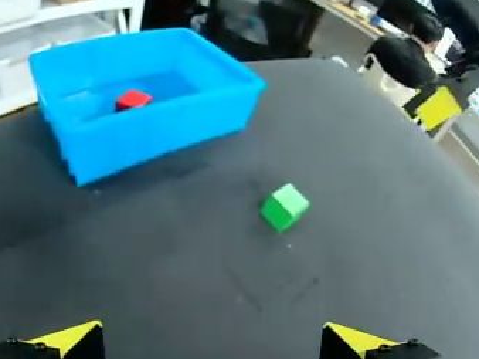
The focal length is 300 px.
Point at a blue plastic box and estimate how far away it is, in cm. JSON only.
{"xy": [214, 95], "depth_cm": 27.7}
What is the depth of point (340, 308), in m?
0.254
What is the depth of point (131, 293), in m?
0.218
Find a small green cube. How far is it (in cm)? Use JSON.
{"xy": [282, 209], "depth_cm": 27.2}
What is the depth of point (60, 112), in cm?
21.1
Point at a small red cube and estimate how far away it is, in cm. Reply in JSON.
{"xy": [132, 100], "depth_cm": 30.1}
